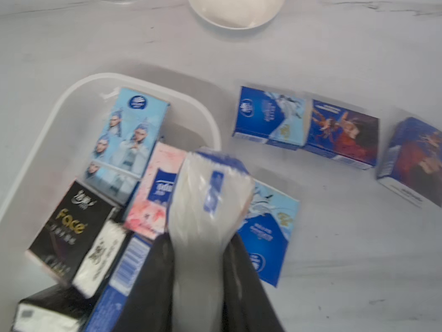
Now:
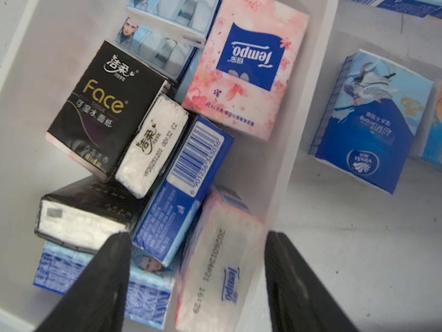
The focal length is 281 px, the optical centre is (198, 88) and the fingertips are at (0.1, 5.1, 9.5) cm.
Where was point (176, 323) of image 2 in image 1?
out of view
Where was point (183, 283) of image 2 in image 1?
out of view
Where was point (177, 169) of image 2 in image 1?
[117, 274]
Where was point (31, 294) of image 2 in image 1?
out of view
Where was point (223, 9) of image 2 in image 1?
[152, 158]
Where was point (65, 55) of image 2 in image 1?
[48, 188]
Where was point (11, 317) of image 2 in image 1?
out of view
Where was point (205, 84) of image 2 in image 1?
[139, 210]
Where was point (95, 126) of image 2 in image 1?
[63, 244]
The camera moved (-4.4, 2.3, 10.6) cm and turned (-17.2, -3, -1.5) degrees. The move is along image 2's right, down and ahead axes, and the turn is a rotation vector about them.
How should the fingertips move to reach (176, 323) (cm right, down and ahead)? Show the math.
Same point in image 1: out of view, so can't triangulate
Depth ≈ 12.3 cm
Right of the camera ≈ -0.9 cm
Down from the camera ≈ 9.6 cm
From the fingertips = (right, down, depth) − fingertips = (-0.9, 9.6, 12.3) − (0.1, 5.1, 9.5) = (-1.0, 4.5, 2.8) cm
Would the fingertips close on that exact spot? no
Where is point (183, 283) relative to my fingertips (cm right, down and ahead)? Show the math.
Same point in image 1: out of view, so can't triangulate
Depth ≈ 12.7 cm
Right of the camera ≈ -0.7 cm
Down from the camera ≈ 8.2 cm
From the fingertips = (right, down, depth) − fingertips = (-0.7, 8.2, 12.7) − (0.1, 5.1, 9.5) = (-0.8, 3.1, 3.2) cm
Would the fingertips close on that exact spot? no
